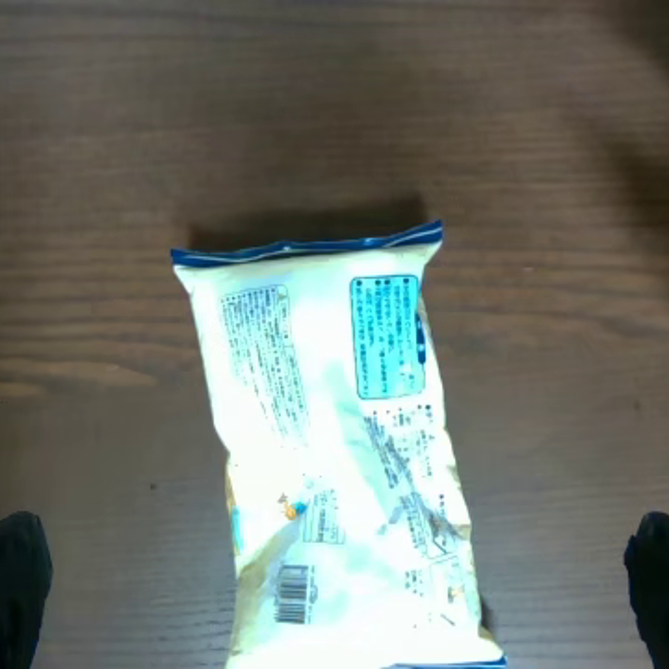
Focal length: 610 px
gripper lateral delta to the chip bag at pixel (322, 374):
Left by 0.5 cm
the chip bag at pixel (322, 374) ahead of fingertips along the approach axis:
17.6 cm
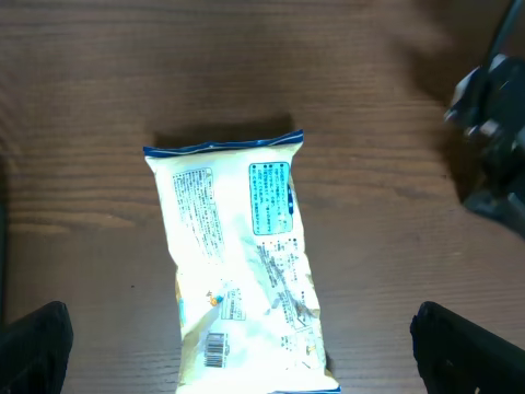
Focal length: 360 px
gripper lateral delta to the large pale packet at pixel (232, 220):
Left by 0.5 cm
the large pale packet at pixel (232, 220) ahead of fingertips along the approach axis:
17.6 cm
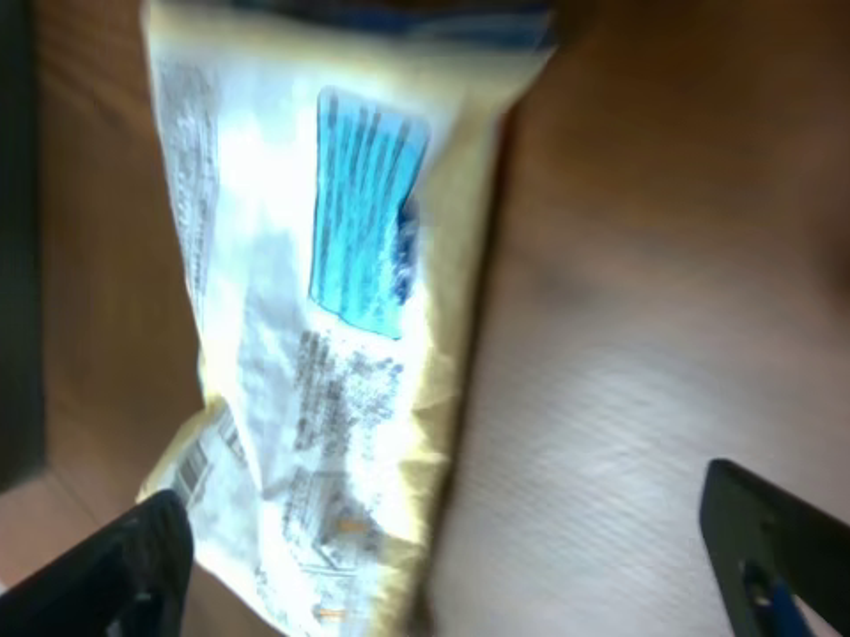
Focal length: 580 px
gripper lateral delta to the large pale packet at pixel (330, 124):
Left by 2.4 cm
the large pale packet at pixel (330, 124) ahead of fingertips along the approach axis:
7.1 cm
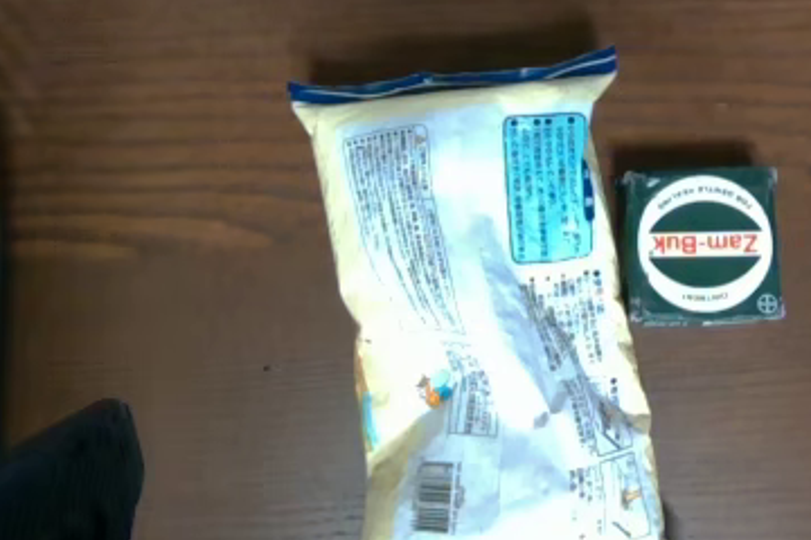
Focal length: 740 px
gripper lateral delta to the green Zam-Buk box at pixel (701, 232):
Right by 8.8 cm
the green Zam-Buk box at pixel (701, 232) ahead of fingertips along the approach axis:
18.9 cm
